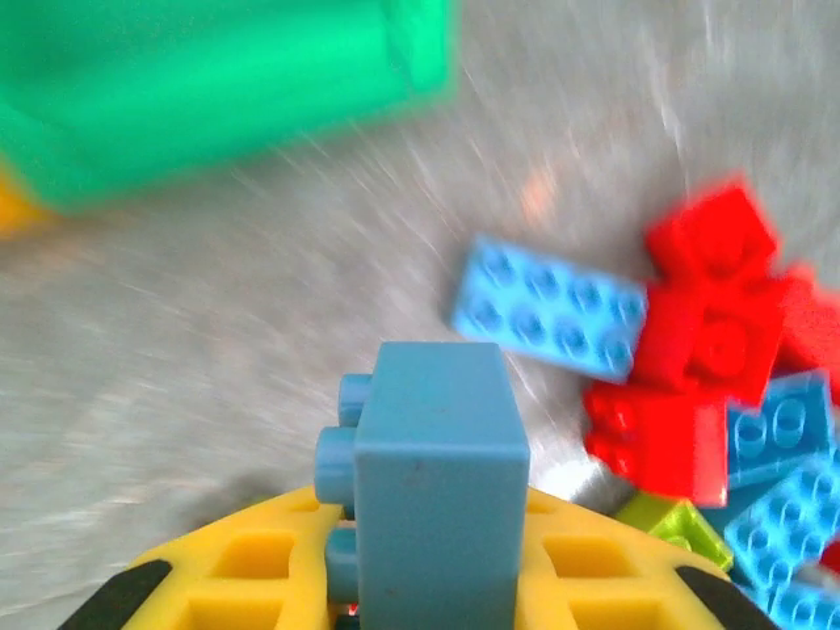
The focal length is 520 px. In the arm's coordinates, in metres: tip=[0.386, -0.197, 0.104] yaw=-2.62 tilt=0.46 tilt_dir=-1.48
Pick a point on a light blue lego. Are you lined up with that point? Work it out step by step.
Light blue lego: at (433, 486)
Where the gripper would land: (420, 507)
Offset right in the image ≈ -0.005 m (measured in the arm's xy plane; from this camera angle, the point appears right of the landing spot)
Offset up in the image ≈ 0.017 m
Image right, in the arm's axes = (cos(yaw), sin(yaw)) = (cos(-2.62), sin(-2.62)) = (-0.867, -0.498)
Image up, in the arm's axes = (-sin(yaw), cos(yaw)) = (0.498, -0.867)
Move = offset right × image right + offset up × image up = -0.005 × (-0.867, -0.498) + 0.017 × (0.498, -0.867) = (0.013, -0.012) m
Target = tip + move = (0.386, -0.197) + (0.013, -0.012) = (0.399, -0.209) m
Distance to move = √(0.013² + (-0.012)²) = 0.018 m
Lined up (within 0.02 m)? 0.018 < 0.02, so yes
